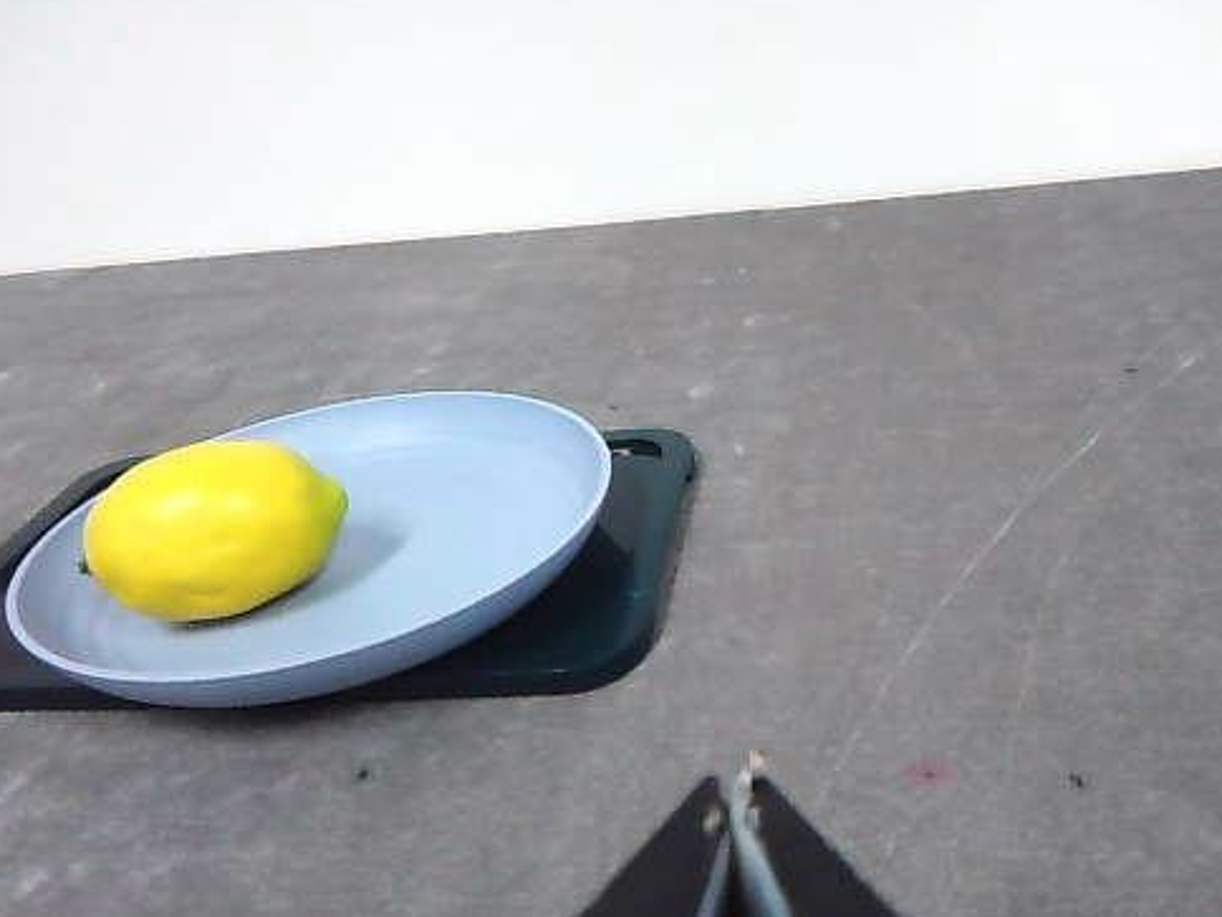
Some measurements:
Prompt: Turning the photo upside down by flipping it top to bottom, on which side would the lemon appear, left or right?
Response: left

Prompt: To look directly at the lemon, should a person facing the camera head-on turn right or left?
Response: right

